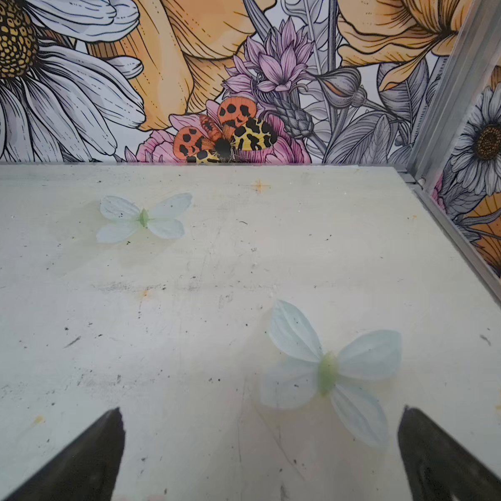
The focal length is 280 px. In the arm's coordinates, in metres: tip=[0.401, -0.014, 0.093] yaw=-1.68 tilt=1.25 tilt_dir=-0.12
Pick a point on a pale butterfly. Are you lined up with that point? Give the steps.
Pale butterfly: pixel (328, 373)
Where the gripper would land if lowered straight down: (255, 481)
Error right in the picture ≈ 0.052 m
Error up in the picture ≈ 0.058 m
Picture right, in the arm's axes = (cos(yaw), sin(yaw)) = (cos(-1.68), sin(-1.68)) = (-0.109, -0.994)
Picture up, in the arm's axes = (-sin(yaw), cos(yaw)) = (0.994, -0.109)
Move = error right * picture right + error up * picture up = 0.052 * (-0.109, -0.994) + 0.058 * (0.994, -0.109) = (0.052, -0.058) m
Target = tip + move = (0.401, -0.014) + (0.052, -0.058) = (0.453, -0.072) m
Length of the move = sqrt(0.052^2 + (-0.058)^2) = 0.078 m
Lined up (within 0.02 m)? 0.078 >= 0.02, so no
